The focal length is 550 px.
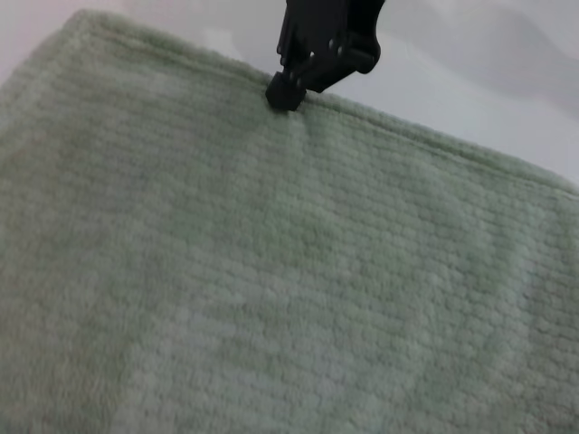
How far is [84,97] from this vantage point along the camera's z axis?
335mm

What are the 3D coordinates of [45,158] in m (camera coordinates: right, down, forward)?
(-0.131, -0.033, 0.307)

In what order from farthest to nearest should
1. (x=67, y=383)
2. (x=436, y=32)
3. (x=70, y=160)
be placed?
(x=436, y=32)
(x=70, y=160)
(x=67, y=383)

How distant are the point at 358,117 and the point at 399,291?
126mm

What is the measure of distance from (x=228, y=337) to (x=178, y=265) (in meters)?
0.047

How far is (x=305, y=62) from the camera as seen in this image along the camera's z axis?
0.307 metres

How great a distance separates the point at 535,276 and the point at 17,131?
0.307 meters

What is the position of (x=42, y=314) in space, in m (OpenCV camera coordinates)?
(-0.112, 0.044, 0.259)

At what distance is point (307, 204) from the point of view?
0.323 meters

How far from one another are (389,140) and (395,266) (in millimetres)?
94

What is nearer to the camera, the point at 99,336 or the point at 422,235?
the point at 99,336

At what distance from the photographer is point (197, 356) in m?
0.262

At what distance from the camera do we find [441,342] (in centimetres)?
29.0

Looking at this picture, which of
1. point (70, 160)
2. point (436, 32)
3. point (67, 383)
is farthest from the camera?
point (436, 32)

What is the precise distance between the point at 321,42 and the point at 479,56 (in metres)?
0.206

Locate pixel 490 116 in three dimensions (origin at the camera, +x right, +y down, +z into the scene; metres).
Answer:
(0.150, -0.075, 0.402)

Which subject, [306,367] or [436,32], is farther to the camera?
[436,32]

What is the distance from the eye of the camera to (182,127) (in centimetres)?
33.7

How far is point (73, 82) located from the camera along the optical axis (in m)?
0.340

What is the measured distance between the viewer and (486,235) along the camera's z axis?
33.5cm

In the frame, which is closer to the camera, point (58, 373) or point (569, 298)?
point (58, 373)

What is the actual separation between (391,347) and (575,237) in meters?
0.149

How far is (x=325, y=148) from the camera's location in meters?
0.348
